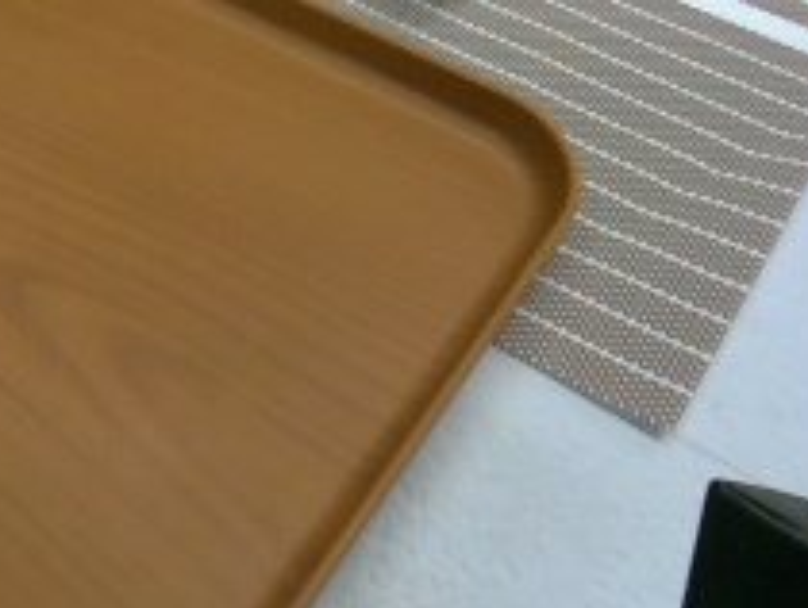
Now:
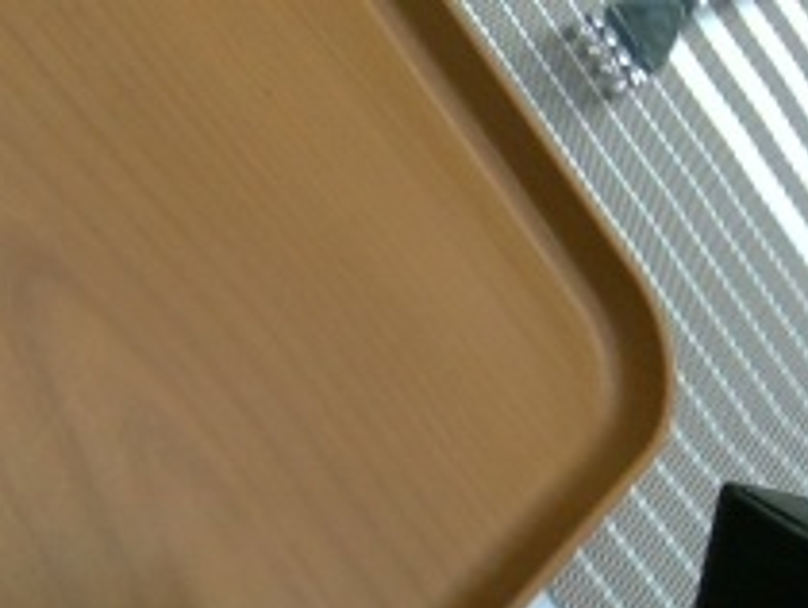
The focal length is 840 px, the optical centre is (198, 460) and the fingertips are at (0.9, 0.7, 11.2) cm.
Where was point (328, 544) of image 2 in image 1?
[296, 381]
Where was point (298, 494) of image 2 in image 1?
[260, 354]
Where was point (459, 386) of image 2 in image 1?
[380, 237]
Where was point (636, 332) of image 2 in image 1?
[529, 136]
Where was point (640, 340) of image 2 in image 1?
[535, 140]
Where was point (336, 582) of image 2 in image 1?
[311, 406]
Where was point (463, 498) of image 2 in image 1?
[410, 314]
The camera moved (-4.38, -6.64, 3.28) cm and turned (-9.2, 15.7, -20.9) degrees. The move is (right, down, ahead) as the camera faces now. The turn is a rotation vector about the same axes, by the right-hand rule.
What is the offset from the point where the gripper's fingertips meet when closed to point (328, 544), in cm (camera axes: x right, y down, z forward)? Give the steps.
Same point in image 1: (296, 381)
Lens distortion: small
Corrected for the turn = (296, 381) rotated by (9.2, -15.7, 20.9) degrees = (116, 243)
Shift in y = 243 - 544 = -301 px
Pixels from centre = 243 - 460 = -217 px
Depth = (focal length · move down - pixels from centre · move ahead) / shift = (840 · (-6.64) - (-217) · 3.28) / (-301) = (-5577.6 - (-711.76)) / (-301) = -4865.84 / (-301) = 16.2 cm
Right of the camera = (x - centre x) · depth / focal length = (328 - 198) · 16.2 / 840 = 2.5 cm
Down from the camera = (y - centre y) · depth / focal length = (544 - 460) · 16.2 / 840 = 1.6 cm
Offset = (right, down, depth) - fingertips = (2.5, 1.6, 16.2) - (0.9, 0.7, 11.2) = (1.6, 0.9, 5.0) cm
Would the fingertips close on that exact spot? no
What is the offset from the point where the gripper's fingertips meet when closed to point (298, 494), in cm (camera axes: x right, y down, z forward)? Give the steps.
Same point in image 1: (260, 354)
Lens distortion: small
Corrected for the turn = (260, 354) rotated by (9.2, -15.7, 20.9) degrees = (92, 201)
Shift in y = 201 - 494 = -293 px
Pixels from centre = 201 - 460 = -259 px
Depth = (focal length · move down - pixels from centre · move ahead) / shift = (840 · (-6.64) - (-259) · 3.28) / (-293) = (-5577.6 - (-849.52)) / (-293) = -4728.08 / (-293) = 16.1 cm
Right of the camera = (x - centre x) · depth / focal length = (298 - 198) · 16.1 / 840 = 1.9 cm
Down from the camera = (y - centre y) · depth / focal length = (494 - 460) · 16.1 / 840 = 0.7 cm
Offset = (right, down, depth) - fingertips = (1.9, 0.7, 16.1) - (0.9, 0.7, 11.2) = (1.0, 0.0, 4.9) cm
Would the fingertips close on that exact spot? no
